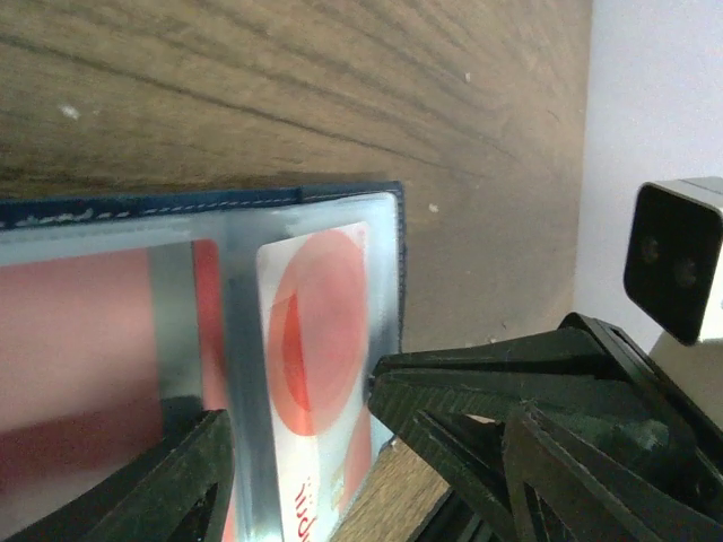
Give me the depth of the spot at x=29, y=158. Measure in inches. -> 2.8
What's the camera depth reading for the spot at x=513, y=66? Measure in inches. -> 11.6
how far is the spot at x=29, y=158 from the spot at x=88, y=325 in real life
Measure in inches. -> 1.2
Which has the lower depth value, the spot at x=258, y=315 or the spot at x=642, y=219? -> spot at x=258, y=315
